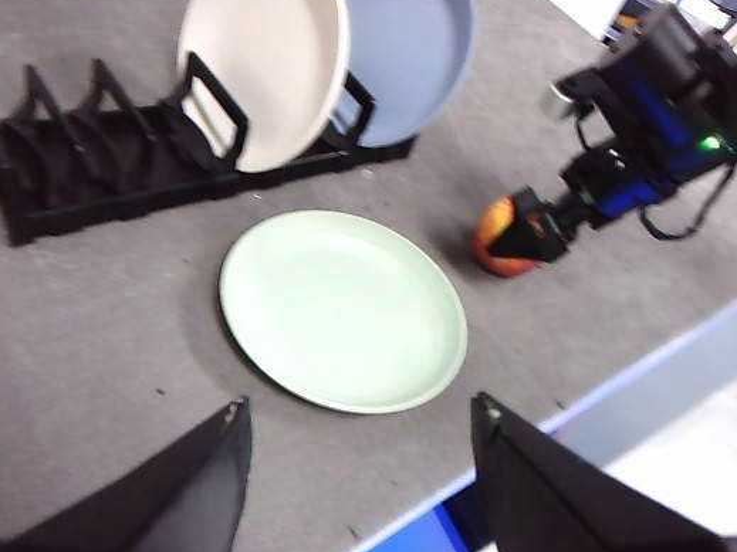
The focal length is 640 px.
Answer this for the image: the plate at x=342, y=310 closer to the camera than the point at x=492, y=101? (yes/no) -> yes
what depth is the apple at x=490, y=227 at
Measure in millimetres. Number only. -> 592
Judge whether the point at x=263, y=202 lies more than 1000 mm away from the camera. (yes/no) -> no
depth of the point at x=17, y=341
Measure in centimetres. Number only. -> 43.2
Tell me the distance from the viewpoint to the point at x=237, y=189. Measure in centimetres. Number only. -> 58.3
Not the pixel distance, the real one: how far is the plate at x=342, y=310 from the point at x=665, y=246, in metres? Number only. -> 0.428
